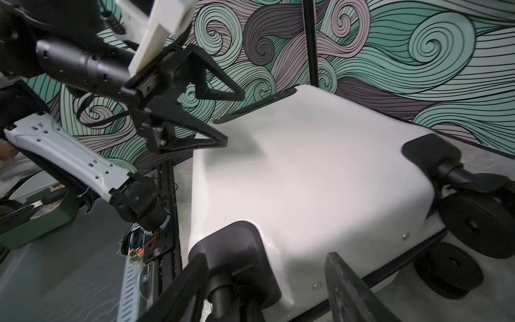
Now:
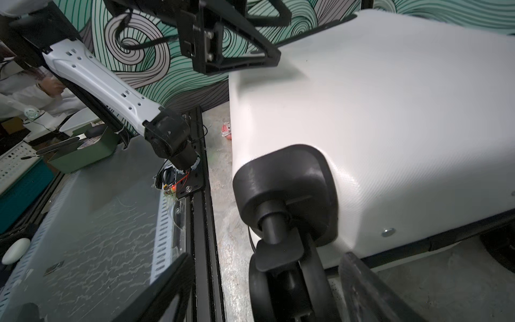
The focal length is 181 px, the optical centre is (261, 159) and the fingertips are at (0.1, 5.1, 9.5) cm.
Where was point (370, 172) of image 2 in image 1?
[294, 242]
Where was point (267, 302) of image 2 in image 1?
out of view
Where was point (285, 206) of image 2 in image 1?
[231, 278]
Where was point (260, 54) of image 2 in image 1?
[209, 138]
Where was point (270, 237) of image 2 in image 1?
[217, 311]
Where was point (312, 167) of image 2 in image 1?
[249, 241]
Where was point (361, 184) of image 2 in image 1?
[286, 254]
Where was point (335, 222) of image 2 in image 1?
[276, 284]
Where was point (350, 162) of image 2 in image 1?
[278, 235]
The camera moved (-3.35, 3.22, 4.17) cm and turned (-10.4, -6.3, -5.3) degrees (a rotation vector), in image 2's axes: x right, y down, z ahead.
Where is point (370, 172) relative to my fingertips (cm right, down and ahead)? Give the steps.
Match in image 1: (294, 242)
Lens distortion: small
With the camera's turn undone = (294, 242) rotated by (10.4, 6.3, 5.3) degrees = (306, 210)
Disparity in x = 306 − 370 = -64 px
Pixels from centre = 306 − 261 = 45 px
Depth = (focal length × move right − pixels from centre × move ahead) ÷ disparity = (181 × (-3.35) − 45 × 4.17) ÷ (-64) = (-606.35 − 187.65) ÷ (-64) = -794 ÷ (-64) = 12.4 cm
Right of the camera = (x − centre x) × depth ÷ focal length = (370 − 261) × 12.4 ÷ 181 = 7.5 cm
Down from the camera = (y − centre y) × depth ÷ focal length = (172 − 159) × 12.4 ÷ 181 = 0.9 cm
Offset = (right, down, depth) − fingertips = (7.5, 0.9, 12.4) − (0.1, 5.1, 9.5) = (7.4, -4.2, 2.9) cm
Between the fingers? no
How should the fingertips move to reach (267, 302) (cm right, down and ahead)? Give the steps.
Match in image 1: out of view, so can't triangulate
Depth by eye ≈ 9.0 cm
Right of the camera ≈ 0.3 cm
Down from the camera ≈ 6.6 cm
Offset = (right, down, depth) − fingertips = (0.3, 6.6, 9.0) − (0.1, 5.1, 9.5) = (0.2, 1.5, -0.5) cm
Between the fingers? maybe
